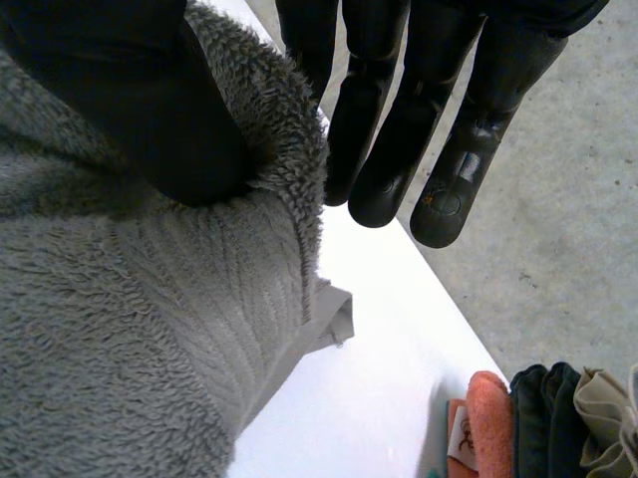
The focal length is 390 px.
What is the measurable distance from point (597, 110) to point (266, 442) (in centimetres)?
54.1

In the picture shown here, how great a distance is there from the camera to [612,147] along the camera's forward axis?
0.487m

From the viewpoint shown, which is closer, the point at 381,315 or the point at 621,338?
the point at 381,315

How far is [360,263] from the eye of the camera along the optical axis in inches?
16.37

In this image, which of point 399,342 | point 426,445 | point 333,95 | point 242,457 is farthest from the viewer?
point 333,95

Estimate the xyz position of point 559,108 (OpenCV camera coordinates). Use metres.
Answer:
(0.315, -0.165, 0.502)

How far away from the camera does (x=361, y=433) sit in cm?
26.6

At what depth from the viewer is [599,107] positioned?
484 mm

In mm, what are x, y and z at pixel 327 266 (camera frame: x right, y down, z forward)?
(11, 28, 357)

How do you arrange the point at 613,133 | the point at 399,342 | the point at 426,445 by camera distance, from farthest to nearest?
1. the point at 613,133
2. the point at 399,342
3. the point at 426,445

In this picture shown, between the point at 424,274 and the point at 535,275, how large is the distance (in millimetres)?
157

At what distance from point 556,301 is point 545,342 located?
0.213ft

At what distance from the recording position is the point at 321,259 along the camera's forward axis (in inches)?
14.03

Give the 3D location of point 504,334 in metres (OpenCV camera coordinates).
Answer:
(0.285, 0.148, 0.588)

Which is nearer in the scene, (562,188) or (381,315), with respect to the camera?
(381,315)

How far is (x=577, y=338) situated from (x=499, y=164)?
0.268m

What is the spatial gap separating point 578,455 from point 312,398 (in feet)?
0.528

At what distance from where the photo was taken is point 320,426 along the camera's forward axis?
9.51 inches

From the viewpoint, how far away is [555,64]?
49.5 centimetres

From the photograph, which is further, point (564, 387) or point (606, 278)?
point (606, 278)

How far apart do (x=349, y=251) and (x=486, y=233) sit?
0.267 m

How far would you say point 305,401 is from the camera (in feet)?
0.799

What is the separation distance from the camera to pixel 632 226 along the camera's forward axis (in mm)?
495
